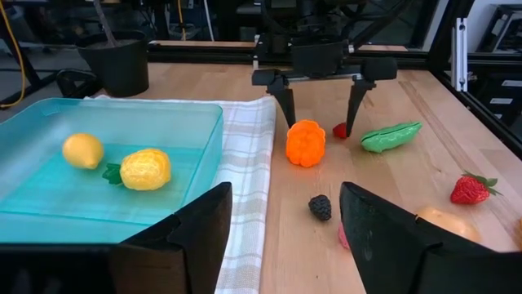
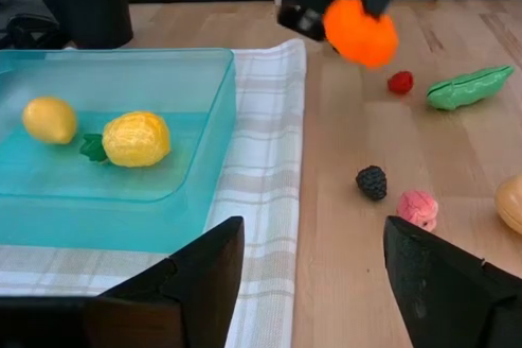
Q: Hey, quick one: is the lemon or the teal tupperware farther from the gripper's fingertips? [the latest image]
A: lemon
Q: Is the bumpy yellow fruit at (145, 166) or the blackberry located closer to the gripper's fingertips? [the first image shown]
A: blackberry
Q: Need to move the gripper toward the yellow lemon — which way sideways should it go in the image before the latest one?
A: left
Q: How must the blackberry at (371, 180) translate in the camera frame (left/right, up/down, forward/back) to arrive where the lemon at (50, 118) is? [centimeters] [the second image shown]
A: left 27.9, up 5.6 and forward 4.3
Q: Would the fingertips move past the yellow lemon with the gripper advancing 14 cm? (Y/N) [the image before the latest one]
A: N
